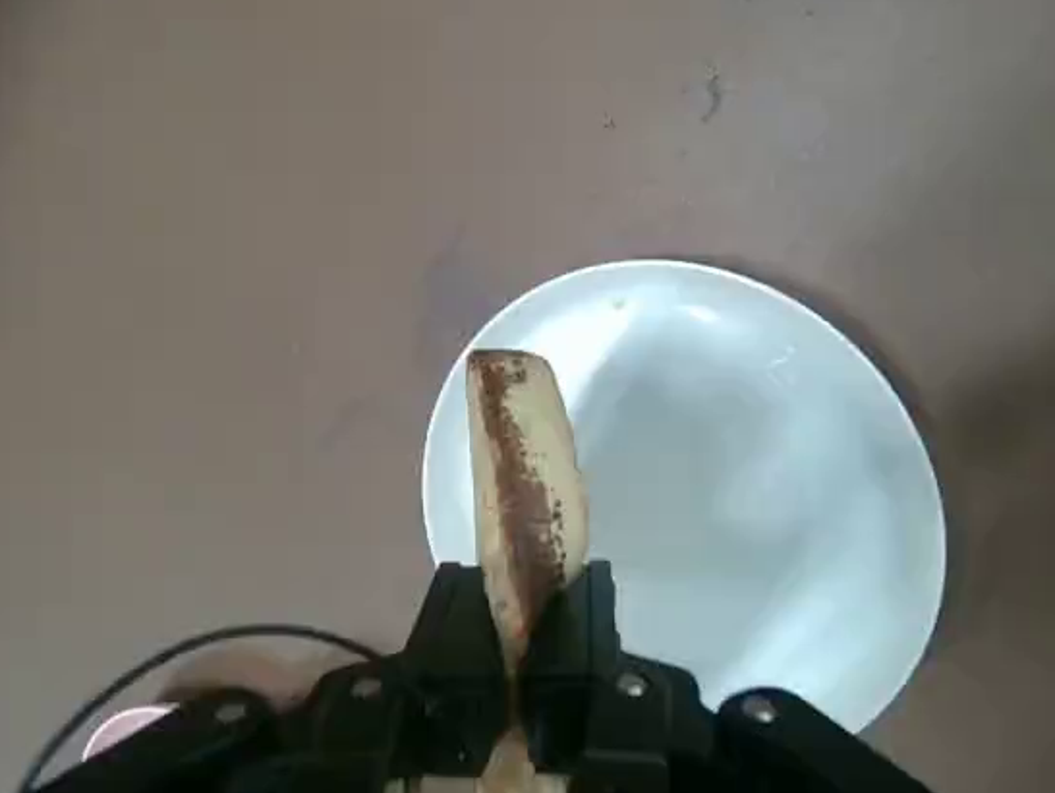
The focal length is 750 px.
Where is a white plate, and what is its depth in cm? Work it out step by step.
Position in the image: (766, 494)
Edge pixels: (625, 261), (867, 724)
Span in pixels = sqrt((867 - 625)**2 + (724 - 261)**2) = 522 px
True span ~ 17.5 cm
Depth = focal length * true span / span in pixels = 750 * 17.5 / 522 = 25.1 cm
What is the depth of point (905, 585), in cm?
23.7
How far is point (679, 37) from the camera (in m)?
0.245
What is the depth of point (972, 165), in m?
0.218
